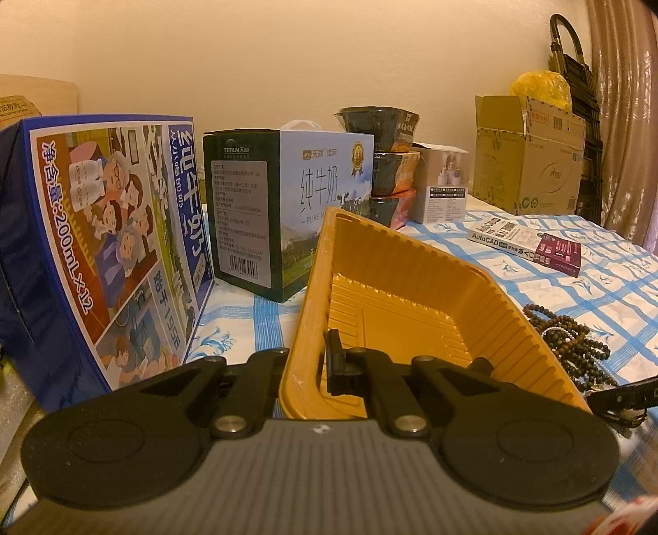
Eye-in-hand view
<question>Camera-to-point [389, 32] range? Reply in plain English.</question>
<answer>The scene depth at point [389, 32] is 98.1 cm.</answer>
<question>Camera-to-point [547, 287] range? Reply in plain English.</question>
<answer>The scene depth at point [547, 287] is 39.0 cm.</answer>
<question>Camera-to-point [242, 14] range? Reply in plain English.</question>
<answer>The scene depth at point [242, 14] is 85.7 cm.</answer>
